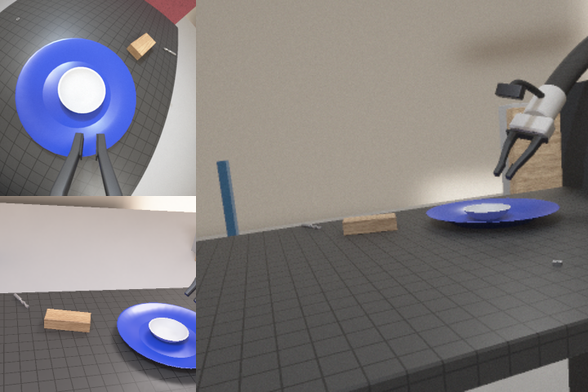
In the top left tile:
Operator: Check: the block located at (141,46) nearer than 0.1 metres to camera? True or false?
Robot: false
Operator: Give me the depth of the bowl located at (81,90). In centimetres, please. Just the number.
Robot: 22.0
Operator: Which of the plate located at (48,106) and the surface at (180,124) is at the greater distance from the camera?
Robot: surface at (180,124)
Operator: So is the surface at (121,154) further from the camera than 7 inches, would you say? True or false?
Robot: true
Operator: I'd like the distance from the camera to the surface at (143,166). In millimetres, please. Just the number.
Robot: 228
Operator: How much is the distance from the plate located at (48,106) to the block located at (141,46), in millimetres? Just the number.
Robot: 263
